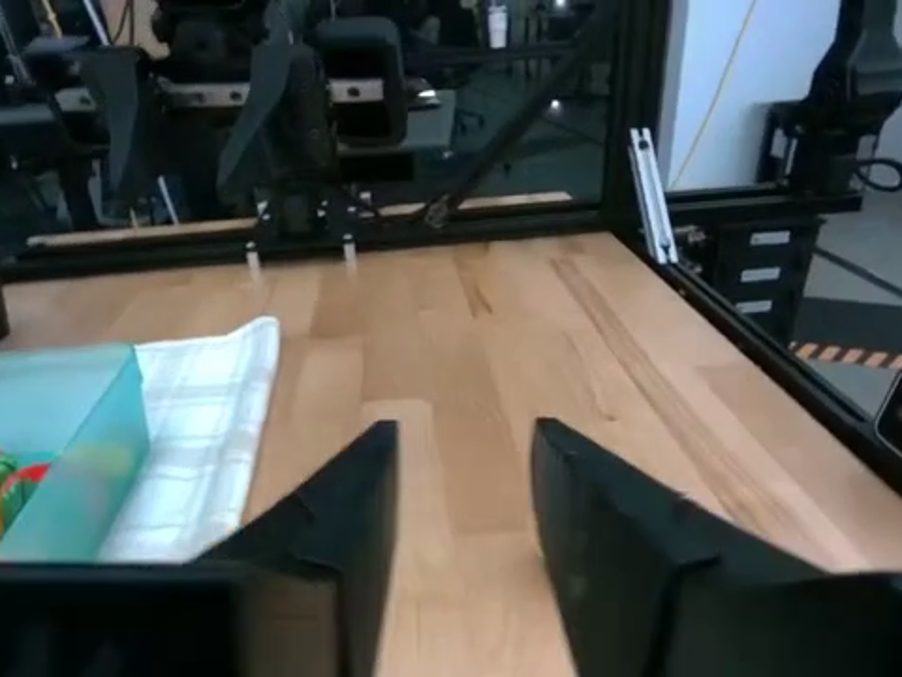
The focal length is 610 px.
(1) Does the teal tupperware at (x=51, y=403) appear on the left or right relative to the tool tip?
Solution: left
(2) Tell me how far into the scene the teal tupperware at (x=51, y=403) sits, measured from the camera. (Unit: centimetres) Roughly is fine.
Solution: 37
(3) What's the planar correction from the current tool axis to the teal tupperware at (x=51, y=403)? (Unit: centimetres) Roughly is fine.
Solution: left: 24, down: 11
